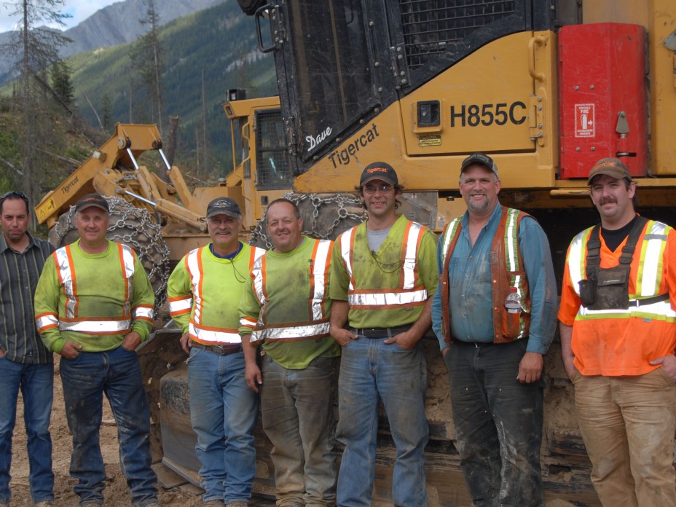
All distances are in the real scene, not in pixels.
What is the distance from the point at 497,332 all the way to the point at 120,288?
2658 mm

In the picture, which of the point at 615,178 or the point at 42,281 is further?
the point at 42,281

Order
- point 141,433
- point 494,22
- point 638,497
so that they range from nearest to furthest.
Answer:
point 638,497
point 494,22
point 141,433

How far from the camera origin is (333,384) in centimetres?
521

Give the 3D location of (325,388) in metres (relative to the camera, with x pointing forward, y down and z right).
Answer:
(5.13, 0.86, -0.08)

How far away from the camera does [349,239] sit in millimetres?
4910

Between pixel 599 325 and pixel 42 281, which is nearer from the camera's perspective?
pixel 599 325

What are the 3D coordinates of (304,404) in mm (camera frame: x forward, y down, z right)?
(5090, 960, -211)

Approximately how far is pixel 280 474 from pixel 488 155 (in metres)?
2.43

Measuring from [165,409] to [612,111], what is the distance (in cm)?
382

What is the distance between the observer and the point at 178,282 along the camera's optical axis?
17.9ft

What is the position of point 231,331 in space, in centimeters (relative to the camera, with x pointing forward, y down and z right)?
(531, 52, -71)

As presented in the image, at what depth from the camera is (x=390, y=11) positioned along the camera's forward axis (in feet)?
16.4

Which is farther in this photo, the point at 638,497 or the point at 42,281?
the point at 42,281

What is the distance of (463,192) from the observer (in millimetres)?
4413

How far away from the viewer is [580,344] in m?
4.08

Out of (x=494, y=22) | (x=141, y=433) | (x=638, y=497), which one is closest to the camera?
(x=638, y=497)

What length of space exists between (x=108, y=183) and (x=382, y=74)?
7707mm

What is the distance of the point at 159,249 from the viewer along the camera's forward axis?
9338 millimetres

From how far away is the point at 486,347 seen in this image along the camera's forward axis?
4323 millimetres

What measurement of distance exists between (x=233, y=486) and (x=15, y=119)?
874 inches

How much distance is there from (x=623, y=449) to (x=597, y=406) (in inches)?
9.9

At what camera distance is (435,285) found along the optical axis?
4734mm
